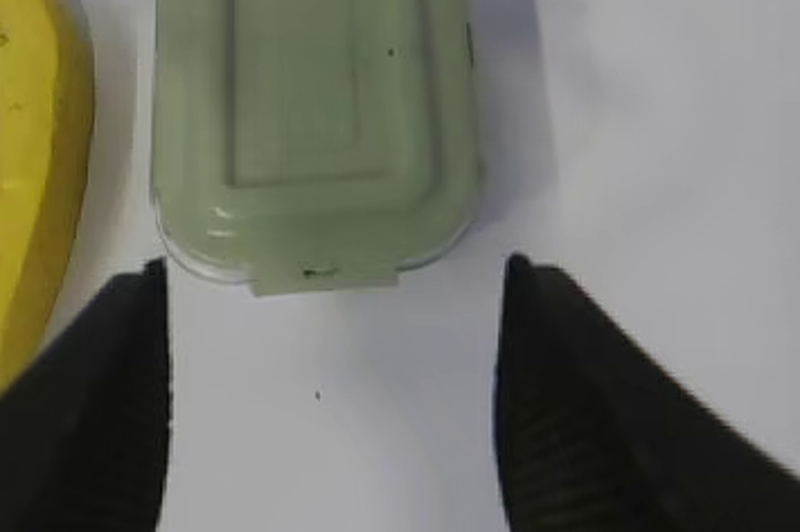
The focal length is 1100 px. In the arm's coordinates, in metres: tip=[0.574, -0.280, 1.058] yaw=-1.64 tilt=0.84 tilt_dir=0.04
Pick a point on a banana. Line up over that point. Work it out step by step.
Banana: at (14, 174)
Spot straight below the gripper: (410, 500)
Offset right in the image ~ -0.129 m
Offset up in the image ~ 0.106 m
Image right, in the arm's axes = (cos(yaw), sin(yaw)) = (cos(-1.64), sin(-1.64)) = (-0.069, -0.998)
Image up, in the arm's axes = (-sin(yaw), cos(yaw)) = (0.998, -0.069)
Move = offset right * image right + offset up * image up = -0.129 * (-0.069, -0.998) + 0.106 * (0.998, -0.069) = (0.115, 0.121) m
Goal = tip + move = (0.574, -0.280) + (0.115, 0.121) = (0.689, -0.159) m
Distance to move = sqrt(0.115**2 + 0.121**2) = 0.167 m
Already lined up (within 0.02 m)? 0.167 >= 0.02, so no
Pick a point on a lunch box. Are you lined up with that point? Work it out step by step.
Lunch box: at (316, 71)
Spot straight below the gripper: (410, 500)
Offset right in the image ~ -0.022 m
Offset up in the image ~ 0.129 m
Image right, in the arm's axes = (cos(yaw), sin(yaw)) = (cos(-1.64), sin(-1.64)) = (-0.069, -0.998)
Image up, in the arm's axes = (-sin(yaw), cos(yaw)) = (0.998, -0.069)
Move = offset right * image right + offset up * image up = -0.022 * (-0.069, -0.998) + 0.129 * (0.998, -0.069) = (0.130, 0.013) m
Goal = tip + move = (0.574, -0.280) + (0.130, 0.013) = (0.704, -0.267) m
Distance to move = sqrt(0.130**2 + 0.013**2) = 0.131 m
Lined up (within 0.02 m)? 0.131 >= 0.02, so no
